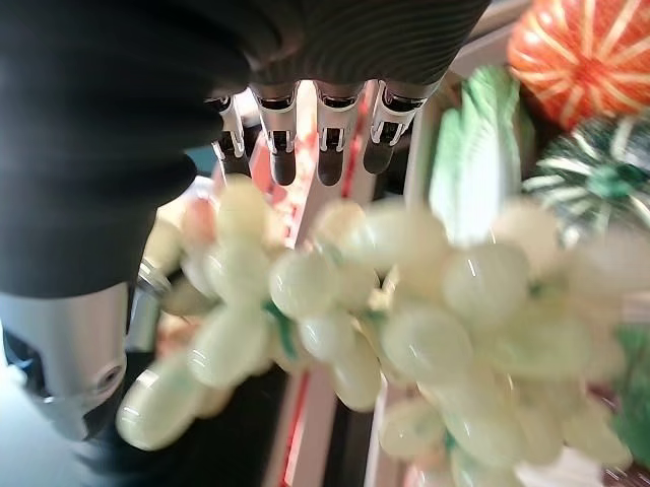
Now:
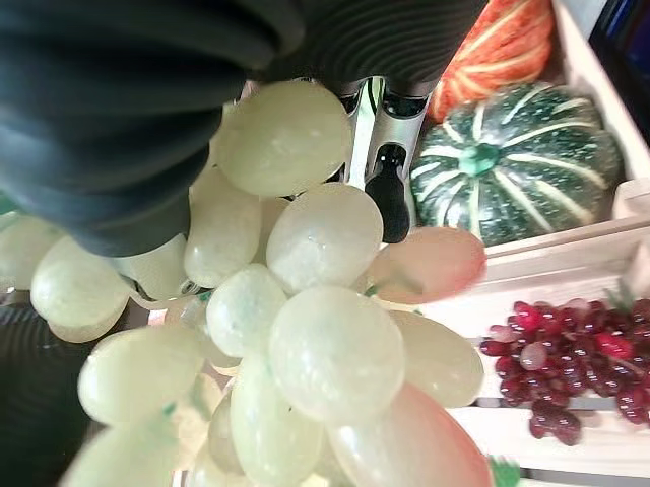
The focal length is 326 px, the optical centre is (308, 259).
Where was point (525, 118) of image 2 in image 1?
out of view
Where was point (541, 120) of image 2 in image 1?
out of view
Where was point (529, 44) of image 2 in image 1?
out of view
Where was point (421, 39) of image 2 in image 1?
on the gripper
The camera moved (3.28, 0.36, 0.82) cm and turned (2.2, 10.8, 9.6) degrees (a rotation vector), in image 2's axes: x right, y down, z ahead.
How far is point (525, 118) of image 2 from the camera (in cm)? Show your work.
In image 1: out of view, so can't triangulate
Estimated depth ≈ 40.4 cm
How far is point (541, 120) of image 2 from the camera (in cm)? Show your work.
In image 1: out of view, so can't triangulate
Estimated depth ≈ 39.0 cm
